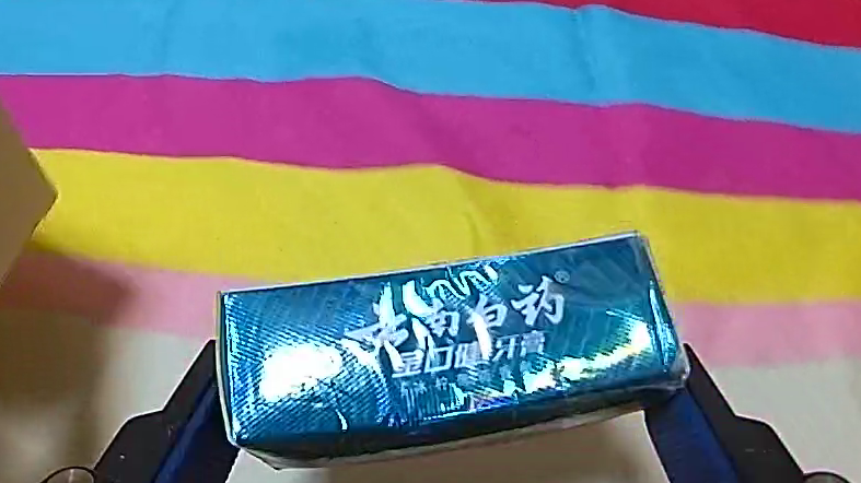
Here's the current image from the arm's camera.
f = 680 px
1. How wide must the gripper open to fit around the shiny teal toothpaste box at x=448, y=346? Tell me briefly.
The real-world width of the shiny teal toothpaste box at x=448, y=346 is close to 25 millimeters.
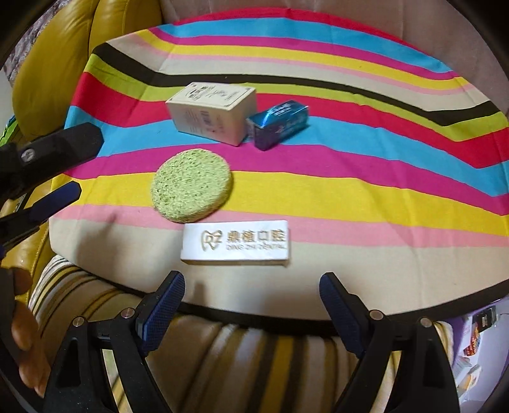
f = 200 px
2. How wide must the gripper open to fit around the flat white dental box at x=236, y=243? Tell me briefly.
The real-world width of the flat white dental box at x=236, y=243 is close to 31 millimeters.
